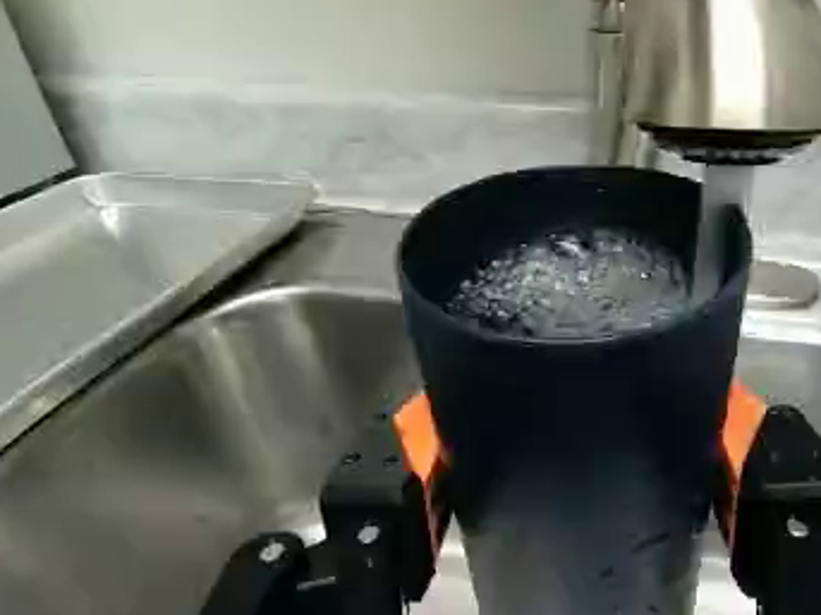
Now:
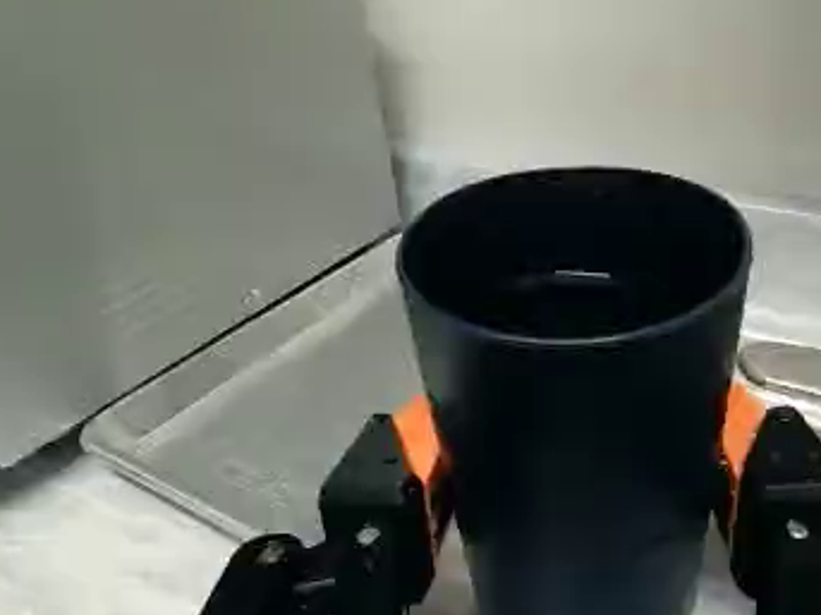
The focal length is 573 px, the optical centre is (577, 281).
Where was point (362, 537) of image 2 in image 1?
on the gripper
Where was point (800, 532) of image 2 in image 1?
on the gripper
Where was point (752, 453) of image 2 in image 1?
on the gripper
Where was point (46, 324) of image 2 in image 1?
out of view
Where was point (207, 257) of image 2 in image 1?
out of view
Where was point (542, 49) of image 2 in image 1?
out of view
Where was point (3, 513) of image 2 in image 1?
out of view
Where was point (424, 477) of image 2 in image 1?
on the gripper
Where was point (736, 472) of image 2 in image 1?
on the gripper
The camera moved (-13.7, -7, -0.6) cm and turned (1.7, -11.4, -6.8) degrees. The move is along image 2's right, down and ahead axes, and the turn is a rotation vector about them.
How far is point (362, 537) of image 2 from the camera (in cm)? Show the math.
Same point in image 1: it moves with the camera, so can't triangulate
Depth: about 11.9 cm
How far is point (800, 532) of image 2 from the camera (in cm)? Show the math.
Same point in image 1: it moves with the camera, so can't triangulate
Depth: about 11.9 cm
